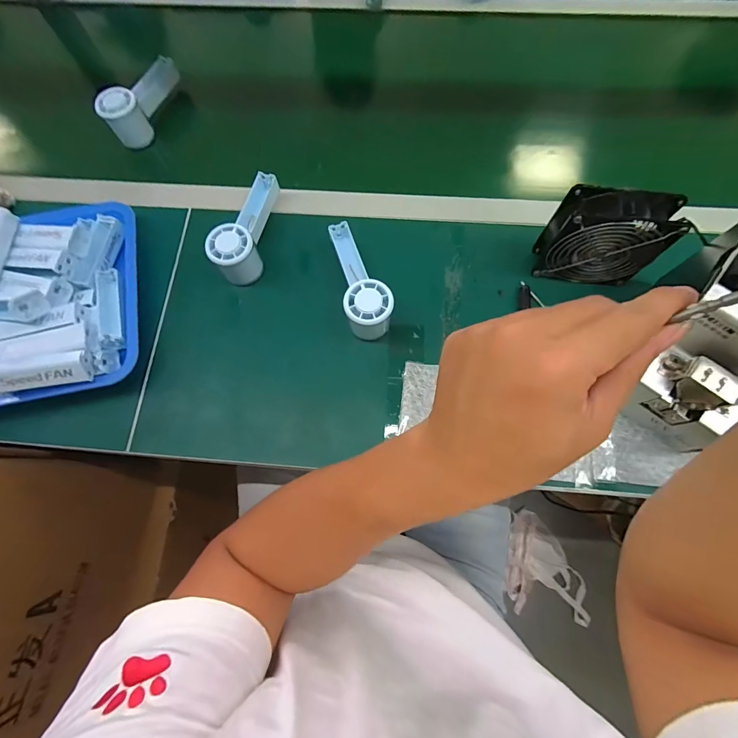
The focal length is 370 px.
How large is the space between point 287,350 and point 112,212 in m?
0.297

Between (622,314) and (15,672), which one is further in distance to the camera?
(15,672)

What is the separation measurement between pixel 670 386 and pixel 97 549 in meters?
0.784

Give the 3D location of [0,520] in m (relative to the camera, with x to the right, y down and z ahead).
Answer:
(-0.402, 0.165, 0.403)

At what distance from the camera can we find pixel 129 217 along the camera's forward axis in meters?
0.496

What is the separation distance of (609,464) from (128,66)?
50.57 inches

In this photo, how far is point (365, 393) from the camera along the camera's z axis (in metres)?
0.464

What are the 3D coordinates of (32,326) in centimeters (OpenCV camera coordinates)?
(-38.9, -4.9, 42.7)

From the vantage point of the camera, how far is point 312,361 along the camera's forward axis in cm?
47.2

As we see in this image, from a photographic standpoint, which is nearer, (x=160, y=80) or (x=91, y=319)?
(x=91, y=319)

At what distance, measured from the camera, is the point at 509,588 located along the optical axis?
1012 millimetres

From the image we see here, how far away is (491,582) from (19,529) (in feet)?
2.001

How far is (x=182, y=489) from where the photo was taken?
0.755m

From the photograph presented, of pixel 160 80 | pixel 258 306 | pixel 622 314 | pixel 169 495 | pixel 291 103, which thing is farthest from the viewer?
pixel 291 103

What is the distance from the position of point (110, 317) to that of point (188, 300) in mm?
93

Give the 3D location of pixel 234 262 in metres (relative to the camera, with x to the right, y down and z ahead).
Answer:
(-0.161, -0.128, 0.443)

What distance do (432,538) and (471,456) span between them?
0.403 meters

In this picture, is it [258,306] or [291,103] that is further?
[291,103]

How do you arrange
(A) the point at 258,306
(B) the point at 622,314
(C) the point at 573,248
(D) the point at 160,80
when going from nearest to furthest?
(B) the point at 622,314 → (C) the point at 573,248 → (A) the point at 258,306 → (D) the point at 160,80

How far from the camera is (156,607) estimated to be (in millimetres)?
242

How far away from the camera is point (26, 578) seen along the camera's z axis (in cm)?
45.0

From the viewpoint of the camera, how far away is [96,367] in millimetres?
428

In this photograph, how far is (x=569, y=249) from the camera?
43.1 cm
